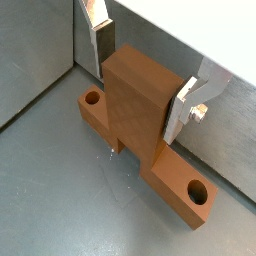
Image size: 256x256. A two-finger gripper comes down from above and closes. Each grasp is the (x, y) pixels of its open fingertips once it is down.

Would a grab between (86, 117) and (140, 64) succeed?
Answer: Yes

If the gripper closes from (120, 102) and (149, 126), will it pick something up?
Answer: No

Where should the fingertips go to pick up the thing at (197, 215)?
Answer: [[100, 85], [177, 149]]

